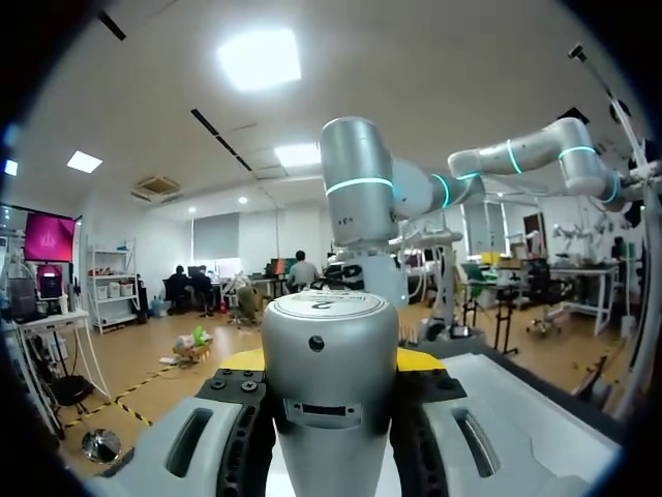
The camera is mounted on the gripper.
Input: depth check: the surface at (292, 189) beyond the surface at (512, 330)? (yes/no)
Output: yes
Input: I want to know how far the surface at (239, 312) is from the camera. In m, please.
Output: approximately 3.63 m
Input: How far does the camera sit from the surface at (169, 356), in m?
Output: approximately 1.82 m
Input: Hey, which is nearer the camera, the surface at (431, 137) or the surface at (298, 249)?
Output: the surface at (431, 137)
